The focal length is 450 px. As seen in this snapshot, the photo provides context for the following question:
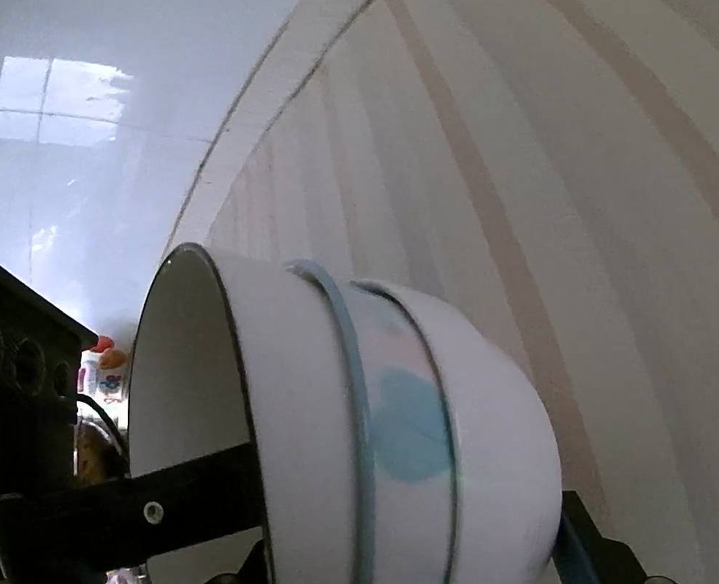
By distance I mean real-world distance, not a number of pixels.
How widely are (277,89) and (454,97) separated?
216 millimetres

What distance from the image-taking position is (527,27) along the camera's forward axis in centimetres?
18.0

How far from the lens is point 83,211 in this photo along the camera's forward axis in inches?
17.20

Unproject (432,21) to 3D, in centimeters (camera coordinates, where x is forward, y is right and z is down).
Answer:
(24.1, 3.5, -16.9)

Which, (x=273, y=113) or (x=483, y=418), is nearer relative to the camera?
(x=483, y=418)

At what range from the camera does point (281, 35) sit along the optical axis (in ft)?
1.080

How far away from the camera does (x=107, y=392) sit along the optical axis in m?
0.835

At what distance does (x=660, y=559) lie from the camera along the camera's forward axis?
0.321 feet

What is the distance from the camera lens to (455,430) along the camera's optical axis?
0.079m

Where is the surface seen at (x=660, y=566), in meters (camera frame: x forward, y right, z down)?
(0.097, 0.092, 0.082)

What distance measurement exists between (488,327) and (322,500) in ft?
0.402

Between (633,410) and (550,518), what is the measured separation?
0.057 metres

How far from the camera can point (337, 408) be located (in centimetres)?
7.5

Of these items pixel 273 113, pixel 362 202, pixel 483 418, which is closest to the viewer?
pixel 483 418

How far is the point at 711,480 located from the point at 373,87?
27.9 centimetres

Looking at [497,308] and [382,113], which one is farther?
[382,113]

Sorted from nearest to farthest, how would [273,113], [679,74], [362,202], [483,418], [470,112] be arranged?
[483,418]
[679,74]
[470,112]
[362,202]
[273,113]

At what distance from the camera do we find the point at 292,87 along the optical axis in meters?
0.370

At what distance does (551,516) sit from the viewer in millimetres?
85

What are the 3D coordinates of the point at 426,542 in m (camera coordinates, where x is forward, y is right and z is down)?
(0.070, 0.011, 0.044)

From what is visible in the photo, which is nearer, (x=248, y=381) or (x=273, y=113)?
(x=248, y=381)

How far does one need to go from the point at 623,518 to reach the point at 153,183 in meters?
0.487

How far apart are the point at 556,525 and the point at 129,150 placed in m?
0.458
